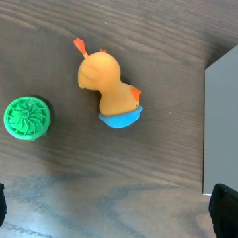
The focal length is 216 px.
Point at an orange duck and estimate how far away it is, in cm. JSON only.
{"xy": [108, 89], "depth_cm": 25.3}
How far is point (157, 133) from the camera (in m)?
0.29
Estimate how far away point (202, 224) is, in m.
0.28
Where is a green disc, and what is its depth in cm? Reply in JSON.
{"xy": [27, 119], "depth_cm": 24.2}
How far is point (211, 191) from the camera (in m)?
0.27
